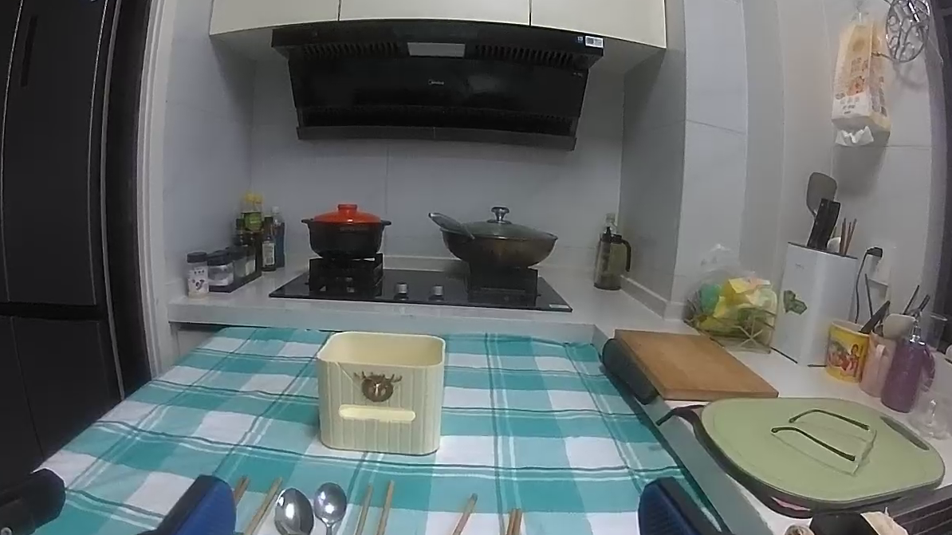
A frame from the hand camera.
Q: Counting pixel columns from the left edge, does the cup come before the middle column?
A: no
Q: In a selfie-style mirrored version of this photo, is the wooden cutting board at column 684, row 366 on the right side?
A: no
